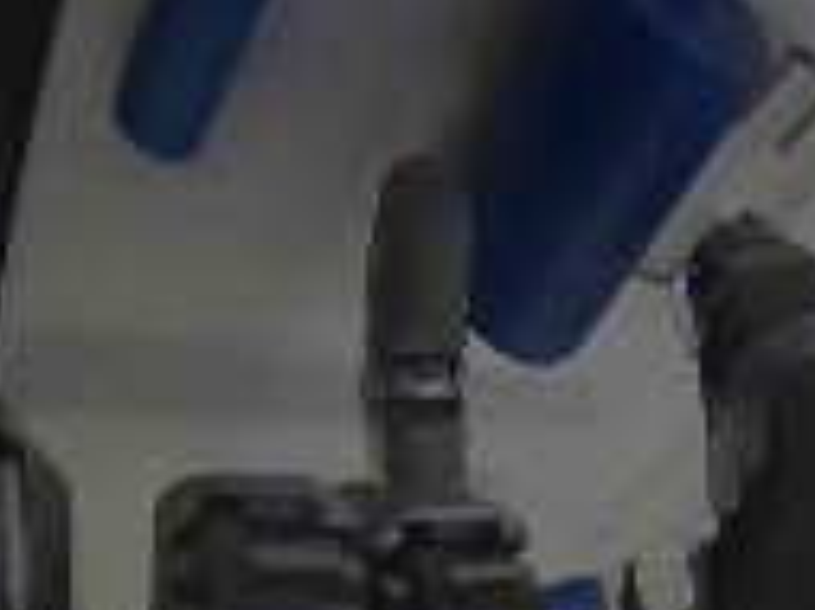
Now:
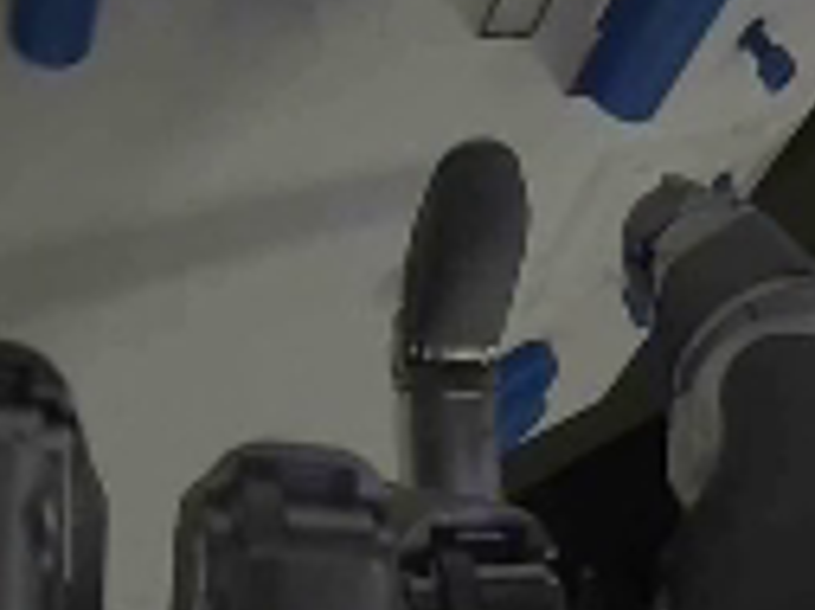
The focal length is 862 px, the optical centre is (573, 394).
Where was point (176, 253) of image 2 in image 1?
[250, 393]
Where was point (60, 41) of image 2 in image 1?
[170, 131]
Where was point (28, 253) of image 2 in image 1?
[93, 340]
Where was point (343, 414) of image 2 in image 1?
hidden
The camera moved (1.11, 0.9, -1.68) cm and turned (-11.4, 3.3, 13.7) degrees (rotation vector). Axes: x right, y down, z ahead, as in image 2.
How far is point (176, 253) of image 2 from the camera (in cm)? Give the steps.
Same point in image 1: (250, 393)
Lens distortion: too large to triangulate
Estimated depth ≈ 18.0 cm
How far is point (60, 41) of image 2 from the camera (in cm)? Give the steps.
Same point in image 1: (170, 131)
Lens distortion: too large to triangulate
Estimated depth ≈ 10.8 cm
